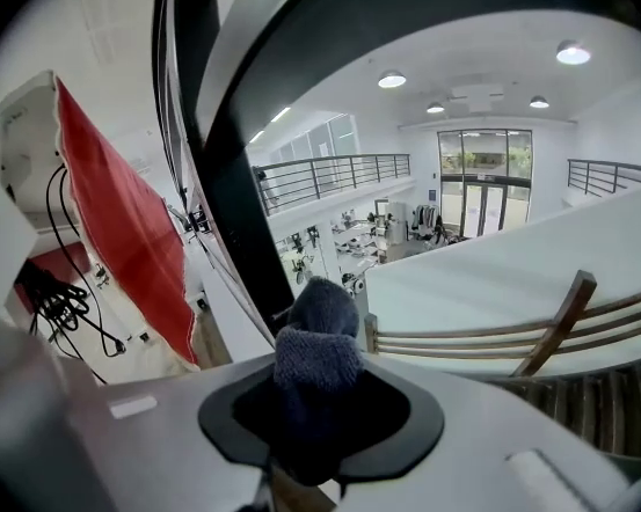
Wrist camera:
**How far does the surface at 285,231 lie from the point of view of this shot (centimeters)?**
Around 316.0 cm.

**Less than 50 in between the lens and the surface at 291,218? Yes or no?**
No.

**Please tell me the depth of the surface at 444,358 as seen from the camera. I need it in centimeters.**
Around 167.2 cm.

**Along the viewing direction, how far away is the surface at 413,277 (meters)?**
Around 1.707 m.

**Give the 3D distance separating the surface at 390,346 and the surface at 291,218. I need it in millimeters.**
Around 2756 mm.

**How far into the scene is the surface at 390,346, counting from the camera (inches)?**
Around 95.4 in.

